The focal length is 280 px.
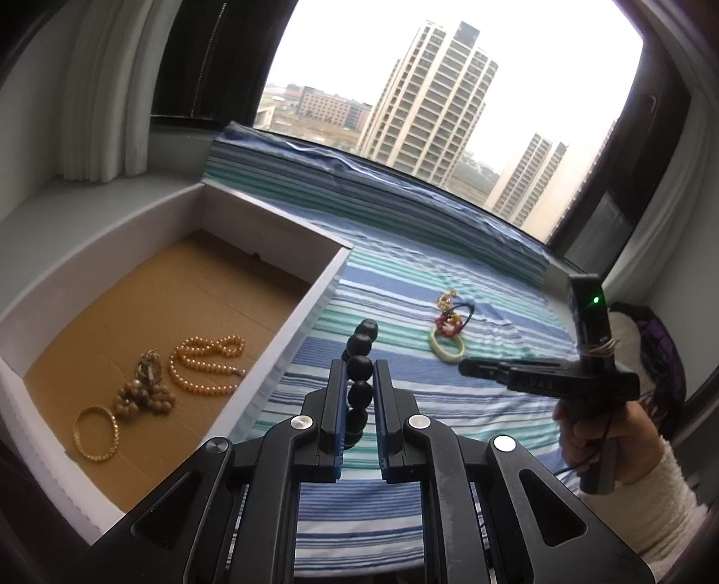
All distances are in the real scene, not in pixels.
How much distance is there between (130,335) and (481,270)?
899mm

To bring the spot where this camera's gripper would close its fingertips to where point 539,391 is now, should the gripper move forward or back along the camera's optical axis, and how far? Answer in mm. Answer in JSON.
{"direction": "forward", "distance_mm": 33}

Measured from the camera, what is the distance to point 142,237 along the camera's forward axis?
0.341m

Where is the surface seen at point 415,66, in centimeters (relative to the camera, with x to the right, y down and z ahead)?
(18.3, -71.1, 62.3)

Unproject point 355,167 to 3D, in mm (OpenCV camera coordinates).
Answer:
(-4, -356, 703)

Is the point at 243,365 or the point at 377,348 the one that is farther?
the point at 377,348

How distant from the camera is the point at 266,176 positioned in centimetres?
65.4

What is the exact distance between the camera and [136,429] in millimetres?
206

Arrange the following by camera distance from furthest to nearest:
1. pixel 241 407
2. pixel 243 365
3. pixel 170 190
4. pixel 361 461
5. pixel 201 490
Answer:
pixel 170 190
pixel 243 365
pixel 361 461
pixel 241 407
pixel 201 490

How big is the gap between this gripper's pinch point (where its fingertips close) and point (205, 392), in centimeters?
24.1

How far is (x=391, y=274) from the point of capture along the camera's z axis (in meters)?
0.612

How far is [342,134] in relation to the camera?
76.6cm

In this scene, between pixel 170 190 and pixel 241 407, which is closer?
pixel 241 407

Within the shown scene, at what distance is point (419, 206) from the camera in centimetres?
75.2

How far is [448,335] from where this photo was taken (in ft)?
1.651

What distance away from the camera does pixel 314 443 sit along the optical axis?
7.3cm

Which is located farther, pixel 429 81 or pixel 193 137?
pixel 429 81

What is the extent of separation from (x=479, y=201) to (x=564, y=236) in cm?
48.5

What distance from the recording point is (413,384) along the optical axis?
0.408 m

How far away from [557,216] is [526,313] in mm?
599

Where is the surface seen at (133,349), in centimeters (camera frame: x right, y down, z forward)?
(-28.6, 6.7, 26.7)

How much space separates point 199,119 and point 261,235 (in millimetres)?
603

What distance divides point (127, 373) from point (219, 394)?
0.126m

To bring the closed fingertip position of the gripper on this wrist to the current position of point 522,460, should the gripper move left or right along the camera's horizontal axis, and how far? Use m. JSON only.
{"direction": "right", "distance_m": 0.044}

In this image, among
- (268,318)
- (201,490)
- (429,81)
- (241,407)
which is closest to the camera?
(201,490)

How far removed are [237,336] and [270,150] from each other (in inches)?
20.81

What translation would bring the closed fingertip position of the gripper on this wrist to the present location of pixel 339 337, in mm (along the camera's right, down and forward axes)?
(-25, 27, 295)
